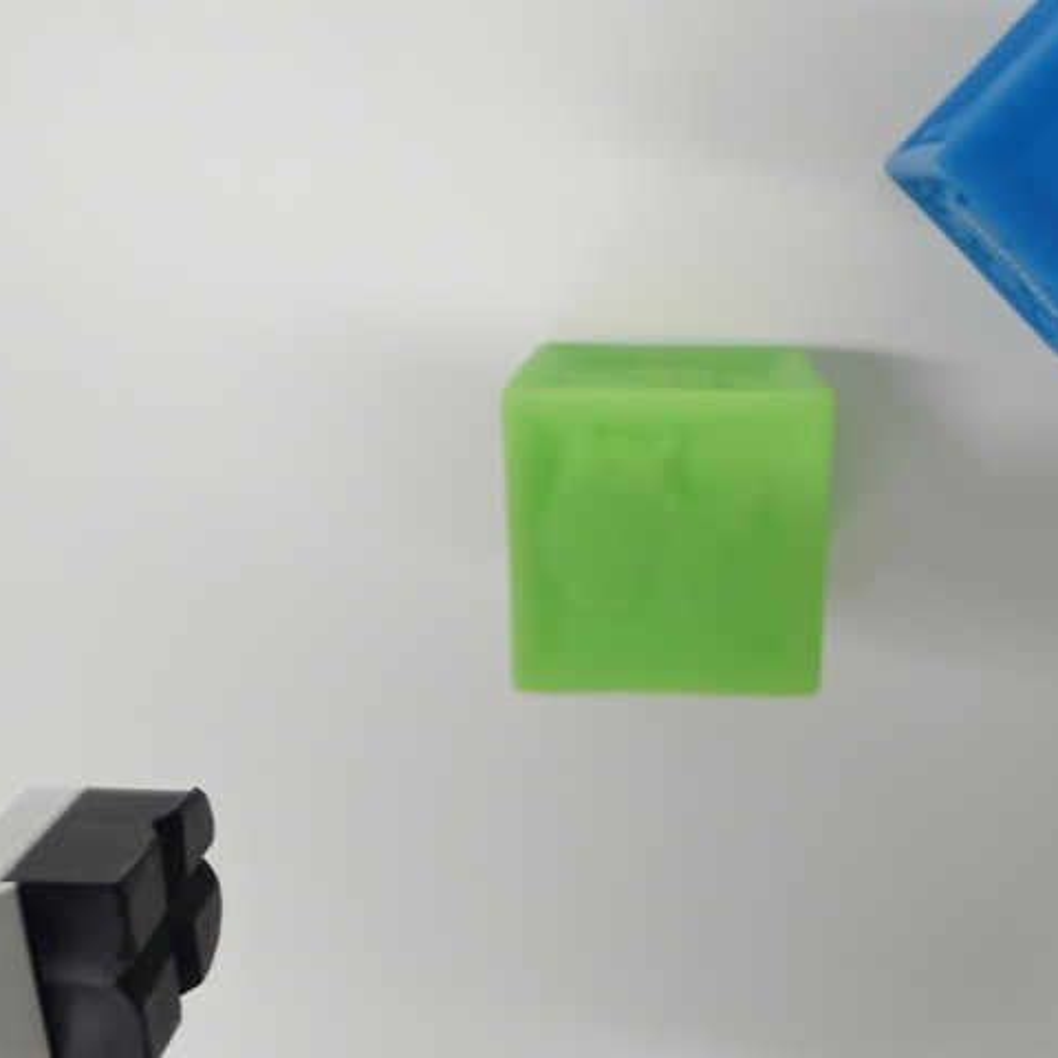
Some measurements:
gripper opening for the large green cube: 2 inches.
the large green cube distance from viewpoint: 7 inches.
